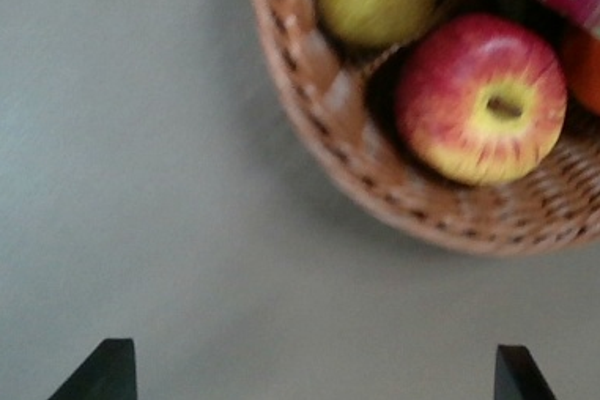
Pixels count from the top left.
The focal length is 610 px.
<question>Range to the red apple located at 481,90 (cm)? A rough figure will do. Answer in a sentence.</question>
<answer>Relative to the camera, the red apple located at 481,90 sits at a depth of 24 centimeters.</answer>
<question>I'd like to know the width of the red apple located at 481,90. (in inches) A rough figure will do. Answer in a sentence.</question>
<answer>The true width of the red apple located at 481,90 is 3 inches.</answer>
